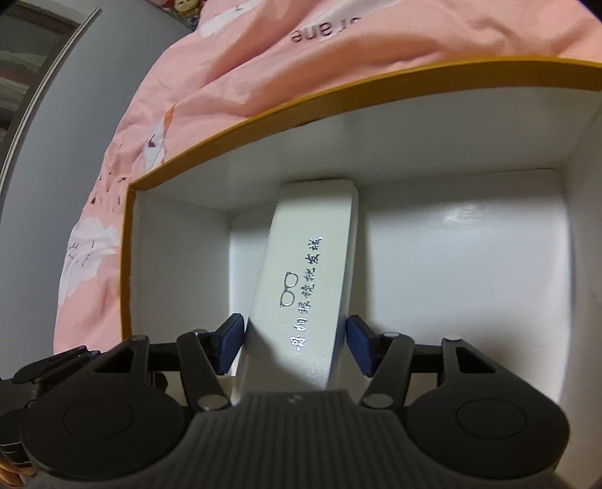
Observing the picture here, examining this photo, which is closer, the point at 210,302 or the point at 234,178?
the point at 234,178

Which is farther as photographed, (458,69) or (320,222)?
(320,222)

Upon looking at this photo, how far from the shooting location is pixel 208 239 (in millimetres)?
245

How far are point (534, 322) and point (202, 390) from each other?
18.4cm

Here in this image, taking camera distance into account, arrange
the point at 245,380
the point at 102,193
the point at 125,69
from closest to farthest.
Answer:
the point at 245,380
the point at 102,193
the point at 125,69

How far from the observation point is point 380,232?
7.48 inches

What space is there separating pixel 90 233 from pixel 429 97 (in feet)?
1.719

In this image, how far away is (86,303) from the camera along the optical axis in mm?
292

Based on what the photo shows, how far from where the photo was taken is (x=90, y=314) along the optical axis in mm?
285

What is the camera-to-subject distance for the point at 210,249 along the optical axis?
0.811ft

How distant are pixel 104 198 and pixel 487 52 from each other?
1.879 ft

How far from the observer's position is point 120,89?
106.4 cm

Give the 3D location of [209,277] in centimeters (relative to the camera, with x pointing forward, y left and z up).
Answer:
(24.5, 7.8, -2.1)

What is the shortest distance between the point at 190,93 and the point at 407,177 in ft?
0.953

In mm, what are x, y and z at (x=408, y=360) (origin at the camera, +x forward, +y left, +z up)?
(75, -33, -32)

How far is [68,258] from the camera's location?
0.380 m

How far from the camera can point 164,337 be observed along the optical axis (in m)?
0.201
